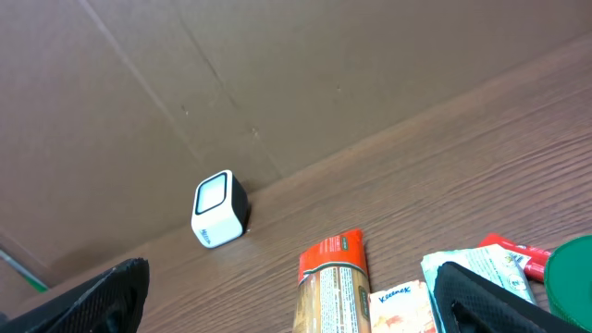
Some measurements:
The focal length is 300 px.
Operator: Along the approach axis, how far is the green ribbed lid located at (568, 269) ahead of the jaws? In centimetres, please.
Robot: 4.6
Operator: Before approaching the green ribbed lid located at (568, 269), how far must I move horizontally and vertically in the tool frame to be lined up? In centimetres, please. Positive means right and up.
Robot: +14.1, -4.1
